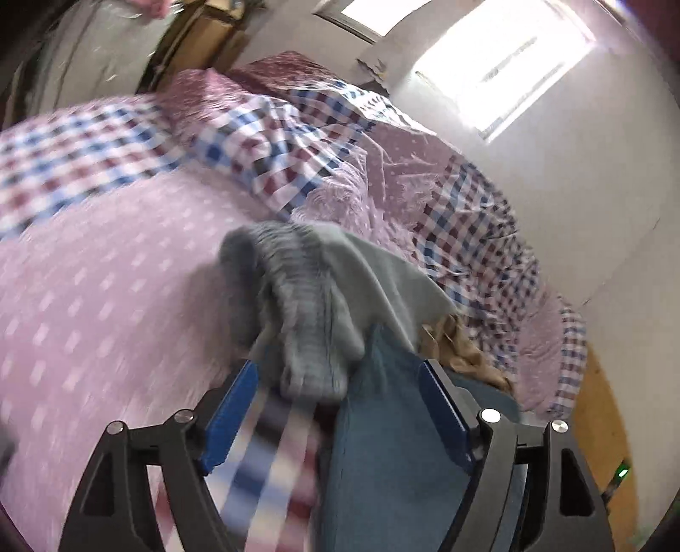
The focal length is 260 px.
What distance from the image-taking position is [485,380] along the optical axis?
31.0cm

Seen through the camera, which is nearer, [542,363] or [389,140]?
[389,140]

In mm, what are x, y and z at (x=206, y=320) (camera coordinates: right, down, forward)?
(-115, 24, 215)

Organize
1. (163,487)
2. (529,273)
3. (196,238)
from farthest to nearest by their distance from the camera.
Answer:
(529,273)
(196,238)
(163,487)

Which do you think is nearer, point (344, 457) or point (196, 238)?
point (344, 457)

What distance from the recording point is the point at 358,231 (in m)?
0.408

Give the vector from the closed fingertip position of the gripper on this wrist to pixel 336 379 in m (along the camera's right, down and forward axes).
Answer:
(0.002, 0.043, 0.097)

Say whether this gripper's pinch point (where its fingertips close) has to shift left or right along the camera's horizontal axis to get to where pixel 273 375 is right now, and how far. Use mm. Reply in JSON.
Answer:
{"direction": "left", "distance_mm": 50}

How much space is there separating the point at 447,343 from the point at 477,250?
43.1 centimetres

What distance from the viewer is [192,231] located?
0.262 metres

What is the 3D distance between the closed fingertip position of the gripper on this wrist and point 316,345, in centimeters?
8.5

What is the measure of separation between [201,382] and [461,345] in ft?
1.050

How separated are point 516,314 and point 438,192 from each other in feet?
1.657

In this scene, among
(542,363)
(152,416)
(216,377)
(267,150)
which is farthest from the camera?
(542,363)

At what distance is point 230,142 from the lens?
0.326m

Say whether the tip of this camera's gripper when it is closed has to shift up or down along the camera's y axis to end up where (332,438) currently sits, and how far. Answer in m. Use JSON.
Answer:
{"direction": "down", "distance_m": 0.096}

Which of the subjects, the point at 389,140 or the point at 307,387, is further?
the point at 389,140

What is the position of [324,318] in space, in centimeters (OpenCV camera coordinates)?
(-0.8, 2.0, 22.1)

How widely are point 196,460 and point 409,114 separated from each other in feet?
3.781

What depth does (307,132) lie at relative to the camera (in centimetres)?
44.8

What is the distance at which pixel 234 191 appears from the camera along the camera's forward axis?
0.351m

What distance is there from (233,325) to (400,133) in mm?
580

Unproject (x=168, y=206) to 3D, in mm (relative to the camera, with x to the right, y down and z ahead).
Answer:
(-201, -107, 257)

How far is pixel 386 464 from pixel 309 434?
0.295ft

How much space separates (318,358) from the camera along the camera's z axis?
8.38 inches

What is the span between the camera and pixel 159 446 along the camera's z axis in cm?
5.6

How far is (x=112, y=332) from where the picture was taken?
143mm
